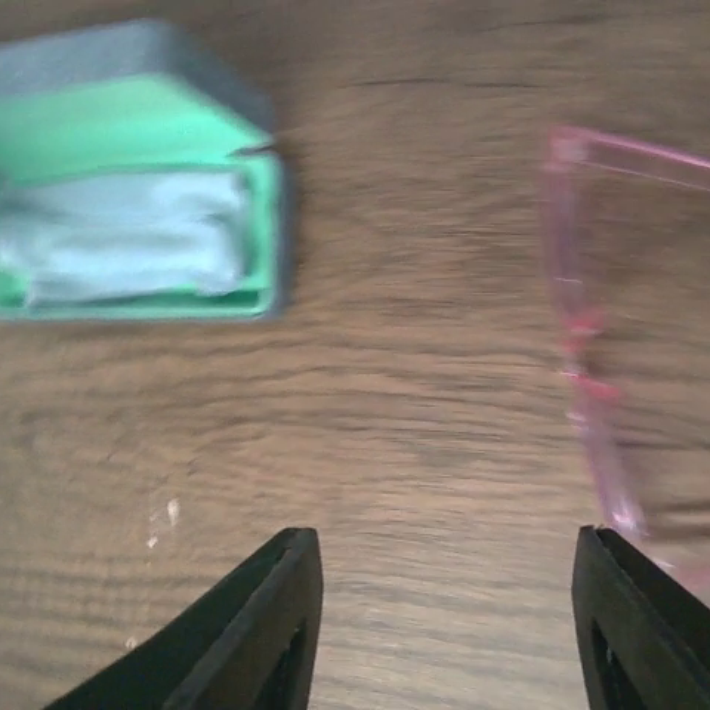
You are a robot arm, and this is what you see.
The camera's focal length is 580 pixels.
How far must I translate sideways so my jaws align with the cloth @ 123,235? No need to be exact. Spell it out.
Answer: Left one hundred forty-two millimetres.
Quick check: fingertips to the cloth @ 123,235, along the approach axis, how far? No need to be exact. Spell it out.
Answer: One hundred seventy-seven millimetres.
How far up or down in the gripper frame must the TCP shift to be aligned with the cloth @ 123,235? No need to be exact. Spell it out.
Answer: Up twelve millimetres.
